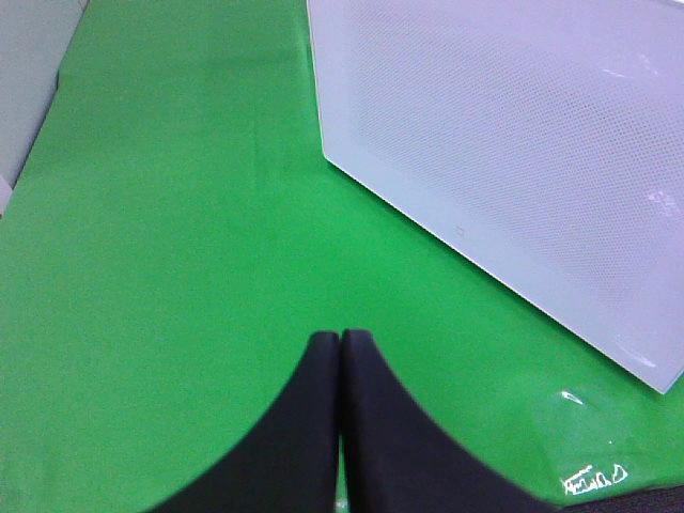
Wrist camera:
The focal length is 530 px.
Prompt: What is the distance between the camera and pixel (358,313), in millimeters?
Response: About 445 mm.

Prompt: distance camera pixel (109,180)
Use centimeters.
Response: About 58.6 cm.

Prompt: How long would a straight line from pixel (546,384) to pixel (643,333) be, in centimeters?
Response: About 7.8 cm.

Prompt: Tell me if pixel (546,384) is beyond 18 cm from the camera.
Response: Yes.

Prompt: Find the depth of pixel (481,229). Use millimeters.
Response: About 426 mm.

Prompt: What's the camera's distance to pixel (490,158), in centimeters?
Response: About 37.1 cm.

